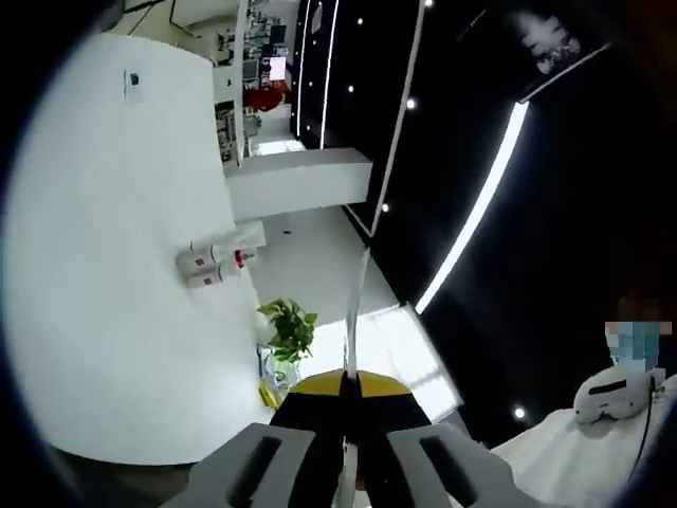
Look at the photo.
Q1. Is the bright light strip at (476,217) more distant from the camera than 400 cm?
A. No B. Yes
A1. A

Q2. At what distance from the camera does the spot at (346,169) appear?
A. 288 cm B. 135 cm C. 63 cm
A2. A

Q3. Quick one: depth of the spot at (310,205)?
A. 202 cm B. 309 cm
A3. B

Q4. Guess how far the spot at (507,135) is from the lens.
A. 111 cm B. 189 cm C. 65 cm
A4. A

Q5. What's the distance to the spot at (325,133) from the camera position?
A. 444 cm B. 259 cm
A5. A

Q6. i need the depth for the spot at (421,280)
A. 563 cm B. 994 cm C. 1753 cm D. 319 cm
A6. D

